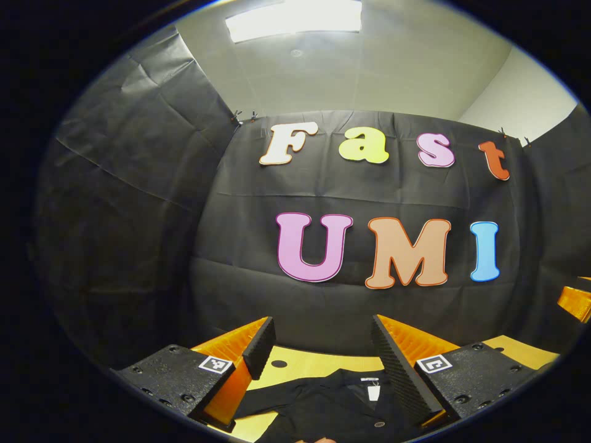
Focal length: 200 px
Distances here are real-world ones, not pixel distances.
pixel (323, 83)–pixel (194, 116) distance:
178.5 centimeters
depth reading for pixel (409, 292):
56.6 centimeters
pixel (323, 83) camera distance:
172.3 centimeters
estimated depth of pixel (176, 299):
71.2 centimeters
